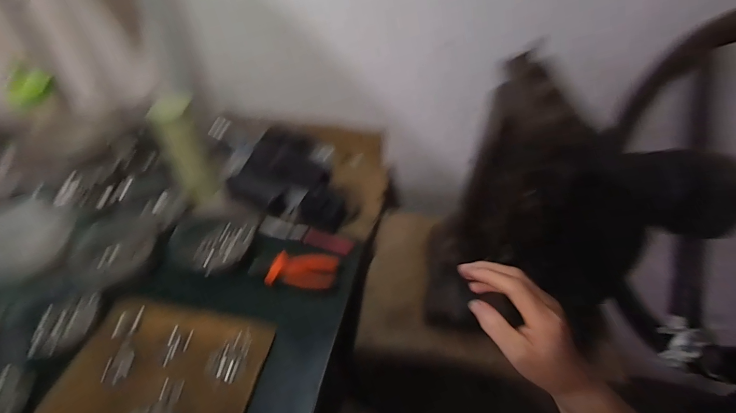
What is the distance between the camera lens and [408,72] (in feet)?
2.113

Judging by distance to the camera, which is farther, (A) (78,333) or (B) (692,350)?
(A) (78,333)

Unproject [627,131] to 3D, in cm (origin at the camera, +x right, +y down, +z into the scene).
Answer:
(39.8, -11.5, 54.8)

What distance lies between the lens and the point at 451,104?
64.8cm

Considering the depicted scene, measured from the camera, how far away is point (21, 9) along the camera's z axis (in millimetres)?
713

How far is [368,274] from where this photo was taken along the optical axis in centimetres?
64.3

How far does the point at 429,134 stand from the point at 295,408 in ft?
1.638

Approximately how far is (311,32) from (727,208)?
0.651 m

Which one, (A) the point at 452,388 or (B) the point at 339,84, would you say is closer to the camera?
(A) the point at 452,388

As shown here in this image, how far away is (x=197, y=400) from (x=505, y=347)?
0.395m

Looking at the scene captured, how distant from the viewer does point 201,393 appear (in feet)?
1.546

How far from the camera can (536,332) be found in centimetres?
31.1

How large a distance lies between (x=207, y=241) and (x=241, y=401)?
10.92 inches

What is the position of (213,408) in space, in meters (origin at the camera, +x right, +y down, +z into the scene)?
(-0.199, 0.261, 0.460)

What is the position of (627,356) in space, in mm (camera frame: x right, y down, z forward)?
(402, 232, 552)

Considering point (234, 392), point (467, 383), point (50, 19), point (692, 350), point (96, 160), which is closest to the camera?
point (692, 350)

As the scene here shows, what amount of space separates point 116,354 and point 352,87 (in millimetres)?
582

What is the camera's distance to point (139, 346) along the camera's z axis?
0.519 m

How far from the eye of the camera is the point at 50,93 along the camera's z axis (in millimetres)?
797

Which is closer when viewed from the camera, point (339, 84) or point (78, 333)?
point (78, 333)

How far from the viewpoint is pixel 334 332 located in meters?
0.542

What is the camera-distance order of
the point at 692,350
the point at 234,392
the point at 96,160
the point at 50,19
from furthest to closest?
1. the point at 50,19
2. the point at 96,160
3. the point at 234,392
4. the point at 692,350

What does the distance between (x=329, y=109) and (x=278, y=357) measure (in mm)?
478
